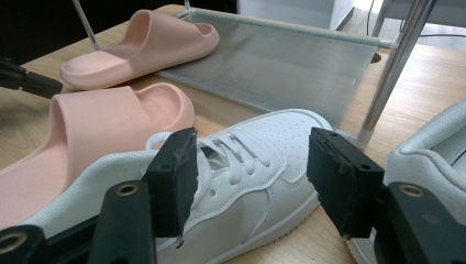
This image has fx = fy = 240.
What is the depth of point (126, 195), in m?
0.07
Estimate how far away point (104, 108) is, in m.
0.23
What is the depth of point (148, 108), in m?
0.30
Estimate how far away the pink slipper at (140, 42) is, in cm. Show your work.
Real size ≈ 23.3 cm
Edge pixels: (62, 68), (203, 23)
Size in pixels = √((203 - 62)² + (68 - 23)²) = 148 px
Depth = focal length × real size / size in pixels = 240 × 23.3 / 148 = 37.8 cm
